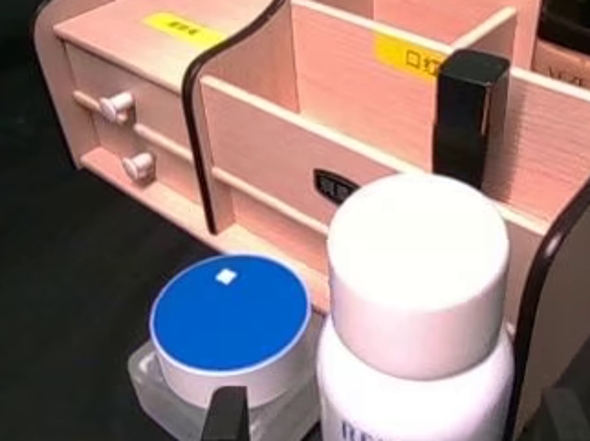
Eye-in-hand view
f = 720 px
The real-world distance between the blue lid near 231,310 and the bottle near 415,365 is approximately 11.7 cm.
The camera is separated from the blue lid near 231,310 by 24.2 cm.
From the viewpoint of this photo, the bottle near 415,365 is 13.9 cm away.
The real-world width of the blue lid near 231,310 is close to 5.3 cm.
